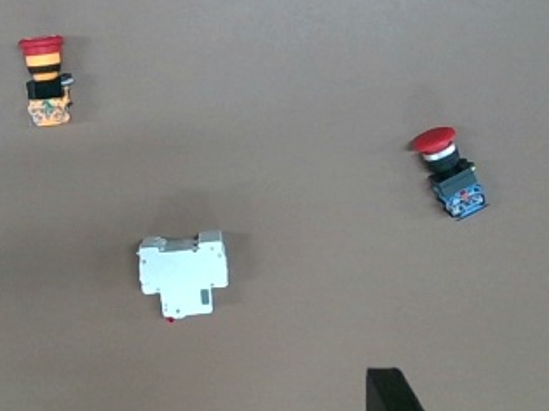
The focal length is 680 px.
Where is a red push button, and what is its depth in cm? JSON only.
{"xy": [452, 176], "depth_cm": 59.0}
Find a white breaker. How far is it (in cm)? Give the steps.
Pixel: (183, 274)
Edges: (140, 281), (227, 272)
Size in pixels = sqrt((227 - 140)^2 + (281 - 272)^2) = 87 px
Actual size: about 7.7 cm
Depth = focal length * actual size / size in pixels = 680 * 7.7 / 87 = 60.2 cm
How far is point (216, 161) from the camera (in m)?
0.62
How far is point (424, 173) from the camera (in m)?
0.62
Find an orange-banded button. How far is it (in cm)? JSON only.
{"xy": [47, 80], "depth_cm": 58.3}
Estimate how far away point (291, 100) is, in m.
0.61
